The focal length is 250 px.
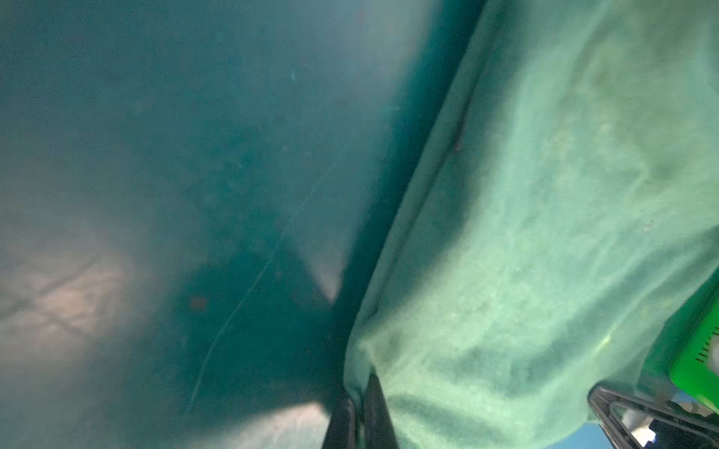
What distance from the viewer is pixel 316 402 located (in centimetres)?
9.6

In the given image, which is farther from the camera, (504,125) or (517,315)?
(517,315)

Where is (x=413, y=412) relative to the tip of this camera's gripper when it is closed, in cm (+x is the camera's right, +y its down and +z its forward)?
(2.6, 2.0, 1.5)

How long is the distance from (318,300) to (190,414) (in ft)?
0.161

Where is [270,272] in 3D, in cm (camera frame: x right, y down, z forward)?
(-2.5, 1.0, 7.4)

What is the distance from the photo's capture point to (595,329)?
0.502 feet

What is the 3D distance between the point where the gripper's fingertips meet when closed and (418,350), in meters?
0.027

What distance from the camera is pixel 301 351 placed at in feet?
0.284

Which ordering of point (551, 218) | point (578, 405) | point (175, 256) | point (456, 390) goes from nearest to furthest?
point (175, 256) < point (551, 218) < point (456, 390) < point (578, 405)

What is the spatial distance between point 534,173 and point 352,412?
0.086 metres

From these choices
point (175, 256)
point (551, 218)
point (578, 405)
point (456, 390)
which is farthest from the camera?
point (578, 405)

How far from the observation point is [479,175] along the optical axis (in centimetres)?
7.3

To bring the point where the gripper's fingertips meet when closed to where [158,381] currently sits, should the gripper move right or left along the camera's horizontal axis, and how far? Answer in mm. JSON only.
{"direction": "left", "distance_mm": 54}

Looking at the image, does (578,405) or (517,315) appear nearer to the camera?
(517,315)

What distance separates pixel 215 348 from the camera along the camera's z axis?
74 millimetres

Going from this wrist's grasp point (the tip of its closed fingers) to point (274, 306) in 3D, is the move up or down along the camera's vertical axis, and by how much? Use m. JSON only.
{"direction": "up", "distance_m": 0.031}

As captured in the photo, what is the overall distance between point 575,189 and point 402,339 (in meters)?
0.077

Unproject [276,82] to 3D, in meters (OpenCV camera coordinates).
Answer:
(-0.019, -0.035, 0.061)

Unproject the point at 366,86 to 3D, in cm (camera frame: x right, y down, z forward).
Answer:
(0.3, -3.8, 6.9)

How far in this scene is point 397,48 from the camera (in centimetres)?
6.8

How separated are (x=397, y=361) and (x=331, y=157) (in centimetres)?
7.5

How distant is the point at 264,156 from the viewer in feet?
0.212

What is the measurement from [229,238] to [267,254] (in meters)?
0.011

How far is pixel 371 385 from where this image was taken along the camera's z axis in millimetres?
84

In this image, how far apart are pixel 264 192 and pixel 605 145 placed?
0.107 metres

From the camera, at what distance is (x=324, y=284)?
83 mm

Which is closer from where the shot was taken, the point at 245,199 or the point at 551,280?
the point at 245,199
